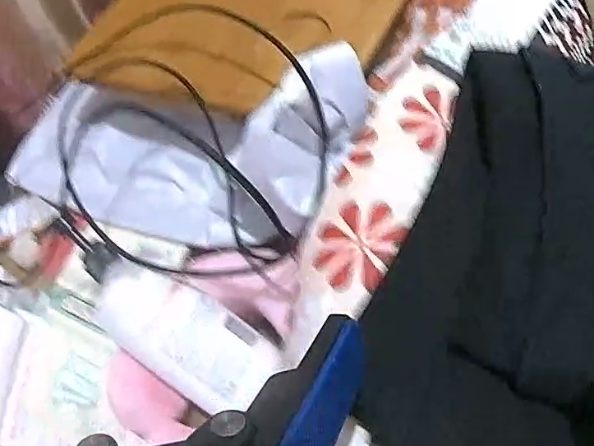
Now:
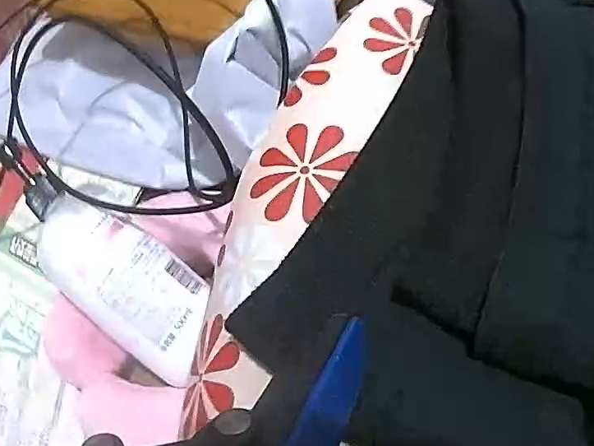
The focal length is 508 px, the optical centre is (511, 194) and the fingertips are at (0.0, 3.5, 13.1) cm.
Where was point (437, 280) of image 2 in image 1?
[482, 331]
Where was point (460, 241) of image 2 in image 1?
[499, 297]
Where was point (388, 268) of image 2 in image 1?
[440, 325]
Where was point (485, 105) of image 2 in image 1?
[511, 182]
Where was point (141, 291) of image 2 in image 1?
[202, 346]
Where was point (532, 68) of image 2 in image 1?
[550, 142]
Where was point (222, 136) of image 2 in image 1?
[271, 202]
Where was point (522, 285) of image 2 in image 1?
[555, 330]
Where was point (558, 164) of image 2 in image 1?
[578, 223]
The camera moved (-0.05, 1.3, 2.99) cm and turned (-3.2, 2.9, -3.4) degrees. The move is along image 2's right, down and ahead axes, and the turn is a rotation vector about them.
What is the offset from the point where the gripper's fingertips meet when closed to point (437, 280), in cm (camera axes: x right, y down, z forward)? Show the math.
In image 1: (482, 331)
Lens distortion: too large to triangulate
Estimated depth ≈ 13.8 cm
Right of the camera = (x - centre x) × depth / focal length = (437 - 511) × 13.8 / 508 = -2.0 cm
Down from the camera = (y - centre y) × depth / focal length = (280 - 194) × 13.8 / 508 = 2.3 cm
Offset = (right, down, depth) - fingertips = (-2.0, 2.3, 13.8) - (0.0, 3.5, 13.1) = (-2.0, -1.2, 0.7) cm
Between the fingers? maybe
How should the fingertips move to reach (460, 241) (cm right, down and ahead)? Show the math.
In image 1: (499, 297)
Lens distortion: too large to triangulate
Estimated depth ≈ 14.4 cm
Right of the camera = (x - centre x) × depth / focal length = (460 - 511) × 14.4 / 508 = -1.4 cm
Down from the camera = (y - centre y) × depth / focal length = (241 - 194) × 14.4 / 508 = 1.3 cm
Offset = (right, down, depth) - fingertips = (-1.4, 1.3, 14.4) - (0.0, 3.5, 13.1) = (-1.4, -2.2, 1.3) cm
Between the fingers? no
